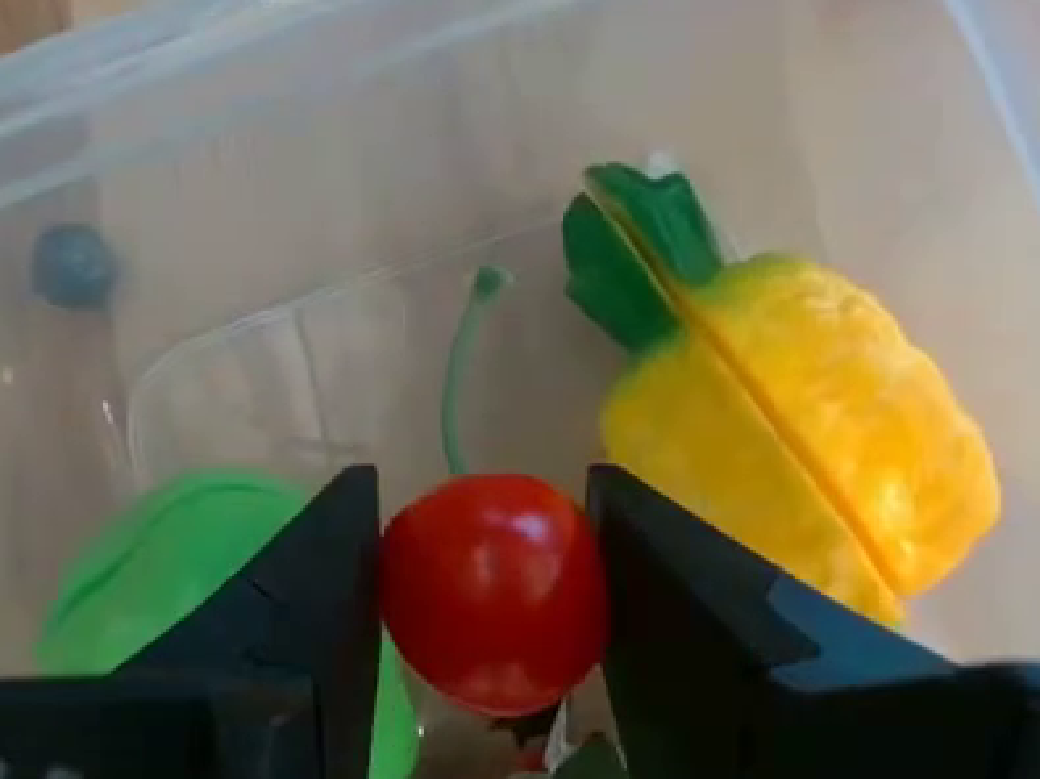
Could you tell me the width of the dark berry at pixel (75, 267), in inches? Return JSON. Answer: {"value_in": 0.6}
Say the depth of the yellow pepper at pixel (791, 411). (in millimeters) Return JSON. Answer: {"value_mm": 113}
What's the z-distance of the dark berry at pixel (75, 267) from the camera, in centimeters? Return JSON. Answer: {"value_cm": 16.1}
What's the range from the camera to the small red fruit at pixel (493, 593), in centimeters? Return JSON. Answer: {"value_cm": 8.3}
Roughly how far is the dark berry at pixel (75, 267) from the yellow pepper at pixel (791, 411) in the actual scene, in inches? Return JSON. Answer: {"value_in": 4.9}
